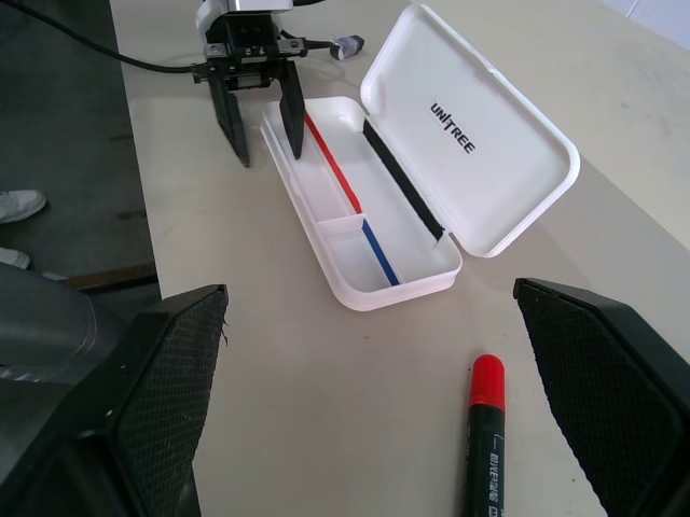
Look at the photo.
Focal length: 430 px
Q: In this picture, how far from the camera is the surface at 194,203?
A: I'd say 11.9 in.
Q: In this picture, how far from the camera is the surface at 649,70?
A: I'd say 22.2 in.
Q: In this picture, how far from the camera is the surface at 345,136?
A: I'd say 14.1 in.
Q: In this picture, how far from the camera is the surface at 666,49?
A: I'd say 23.7 in.
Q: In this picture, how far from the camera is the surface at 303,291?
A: I'd say 10.3 in.
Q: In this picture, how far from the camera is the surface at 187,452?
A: I'd say 3.0 in.
